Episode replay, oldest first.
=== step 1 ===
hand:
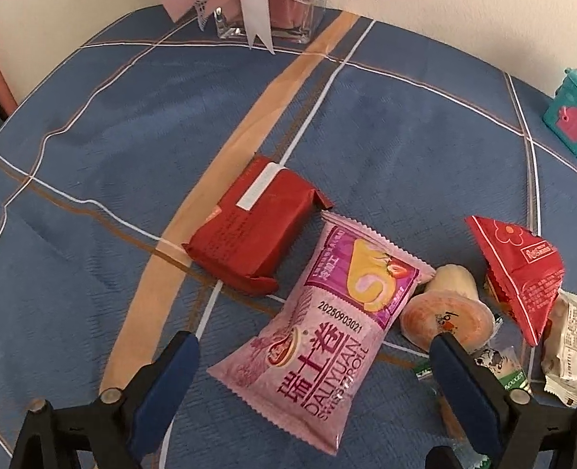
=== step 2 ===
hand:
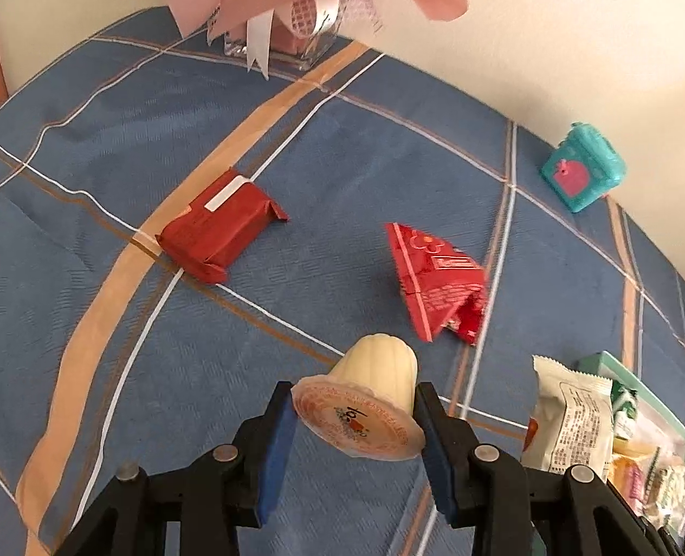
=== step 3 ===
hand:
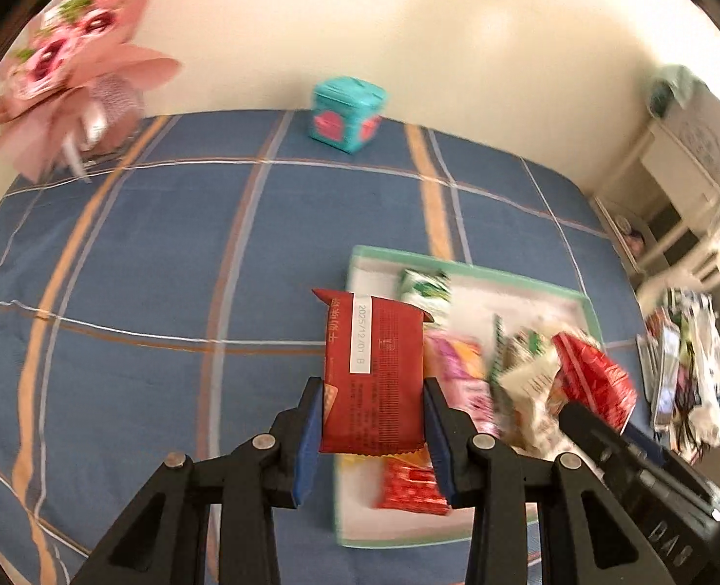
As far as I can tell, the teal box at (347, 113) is 32 cm from the camera.
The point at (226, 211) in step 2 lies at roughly 19 cm from the camera.
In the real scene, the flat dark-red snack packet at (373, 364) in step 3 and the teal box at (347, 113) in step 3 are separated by 32 cm, point to point.
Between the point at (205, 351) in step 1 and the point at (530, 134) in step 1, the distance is 35 cm.
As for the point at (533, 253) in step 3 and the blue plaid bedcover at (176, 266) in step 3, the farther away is the point at (533, 253) in step 3.
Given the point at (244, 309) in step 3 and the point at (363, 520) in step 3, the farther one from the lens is the point at (244, 309) in step 3.
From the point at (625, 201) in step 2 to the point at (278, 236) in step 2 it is 53 cm.
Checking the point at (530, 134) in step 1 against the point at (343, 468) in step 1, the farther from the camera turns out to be the point at (530, 134) in step 1.
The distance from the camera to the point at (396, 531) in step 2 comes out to 15 cm.
